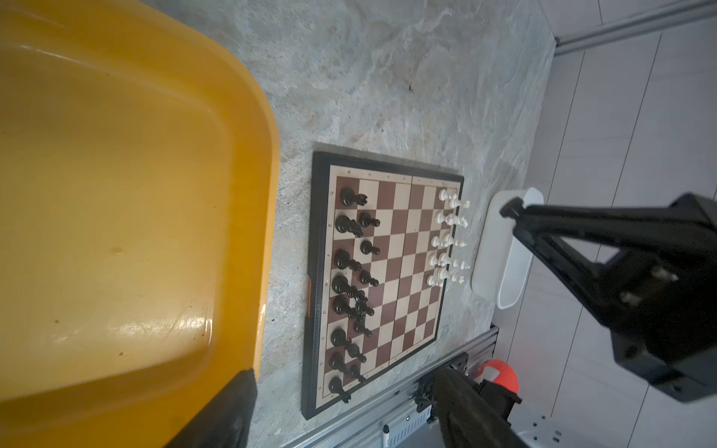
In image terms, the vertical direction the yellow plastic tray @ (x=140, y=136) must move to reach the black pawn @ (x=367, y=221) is down.
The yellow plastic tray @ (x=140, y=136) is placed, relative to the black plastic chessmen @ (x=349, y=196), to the left in this shot.
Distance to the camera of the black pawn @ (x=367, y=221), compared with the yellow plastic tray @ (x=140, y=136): farther.
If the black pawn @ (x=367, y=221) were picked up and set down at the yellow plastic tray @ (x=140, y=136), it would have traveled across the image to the left.
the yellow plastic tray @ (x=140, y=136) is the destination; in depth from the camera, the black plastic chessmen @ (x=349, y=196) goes closer
